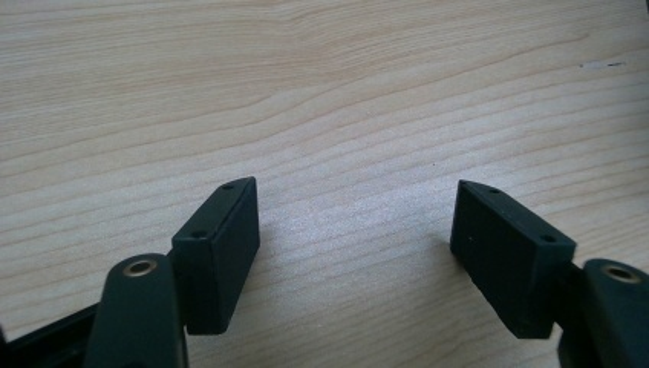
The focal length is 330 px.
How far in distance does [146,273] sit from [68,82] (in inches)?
4.90

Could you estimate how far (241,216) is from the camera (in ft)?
0.27

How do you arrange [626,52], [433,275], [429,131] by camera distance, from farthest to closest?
[626,52]
[429,131]
[433,275]

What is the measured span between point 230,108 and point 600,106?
0.508 ft

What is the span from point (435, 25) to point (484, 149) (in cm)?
7.5

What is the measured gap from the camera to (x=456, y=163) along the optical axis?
0.12 m

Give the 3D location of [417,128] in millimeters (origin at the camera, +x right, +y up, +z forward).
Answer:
(37, 22, 132)

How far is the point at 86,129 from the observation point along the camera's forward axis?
0.424 ft

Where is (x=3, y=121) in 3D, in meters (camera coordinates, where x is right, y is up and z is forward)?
(-0.127, 0.025, 0.130)

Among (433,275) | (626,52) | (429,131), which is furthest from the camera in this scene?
(626,52)

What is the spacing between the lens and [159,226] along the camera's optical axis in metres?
0.11

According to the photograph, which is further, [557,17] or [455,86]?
[557,17]

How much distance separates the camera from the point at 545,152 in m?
0.13

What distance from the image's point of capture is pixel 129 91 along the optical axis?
140 mm

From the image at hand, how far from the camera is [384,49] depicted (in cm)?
15.4

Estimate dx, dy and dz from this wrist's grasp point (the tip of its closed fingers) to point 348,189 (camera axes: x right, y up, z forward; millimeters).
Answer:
(-1, 6, 5)

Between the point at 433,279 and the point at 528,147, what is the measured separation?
0.07 m

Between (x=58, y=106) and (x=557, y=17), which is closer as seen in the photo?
(x=58, y=106)

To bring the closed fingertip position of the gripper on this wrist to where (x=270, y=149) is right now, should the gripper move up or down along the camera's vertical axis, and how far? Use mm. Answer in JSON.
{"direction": "up", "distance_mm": 21}

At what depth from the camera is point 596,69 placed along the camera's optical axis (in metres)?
0.15

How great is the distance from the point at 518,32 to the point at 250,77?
131 millimetres

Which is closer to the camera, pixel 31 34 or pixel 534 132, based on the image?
pixel 534 132

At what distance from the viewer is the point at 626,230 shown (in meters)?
0.11

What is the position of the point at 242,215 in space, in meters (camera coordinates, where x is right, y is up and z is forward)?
(-0.020, -0.008, 0.082)

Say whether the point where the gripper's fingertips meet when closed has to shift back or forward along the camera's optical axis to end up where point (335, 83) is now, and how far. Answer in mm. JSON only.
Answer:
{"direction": "forward", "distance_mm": 30}

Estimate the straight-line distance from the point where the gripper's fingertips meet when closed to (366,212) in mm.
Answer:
5

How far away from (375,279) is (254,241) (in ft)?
0.13
